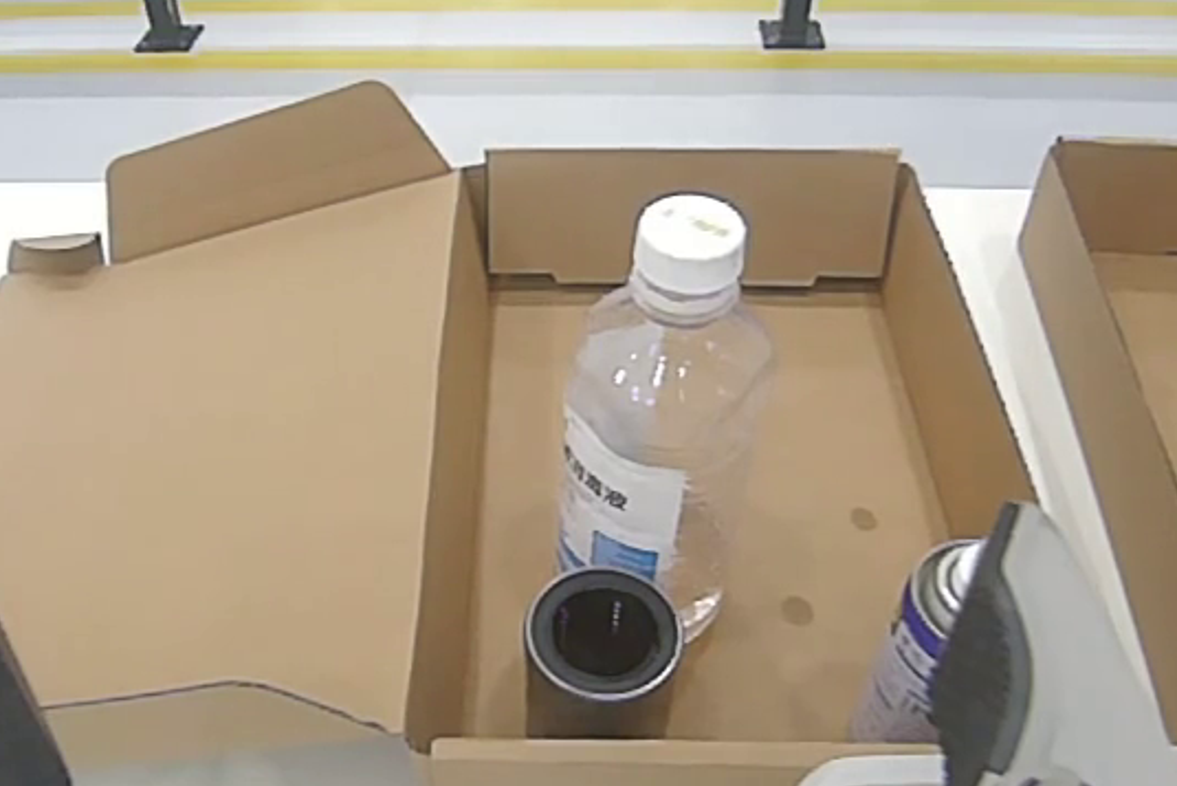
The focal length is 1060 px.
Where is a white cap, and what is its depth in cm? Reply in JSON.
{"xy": [689, 241], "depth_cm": 28.8}
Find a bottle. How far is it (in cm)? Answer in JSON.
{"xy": [669, 379], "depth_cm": 31.2}
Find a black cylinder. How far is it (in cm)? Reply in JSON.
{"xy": [601, 646], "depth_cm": 35.1}
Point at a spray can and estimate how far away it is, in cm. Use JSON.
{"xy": [894, 710], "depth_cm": 34.1}
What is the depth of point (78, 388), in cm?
50.3
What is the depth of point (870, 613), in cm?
41.6
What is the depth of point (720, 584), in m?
0.40
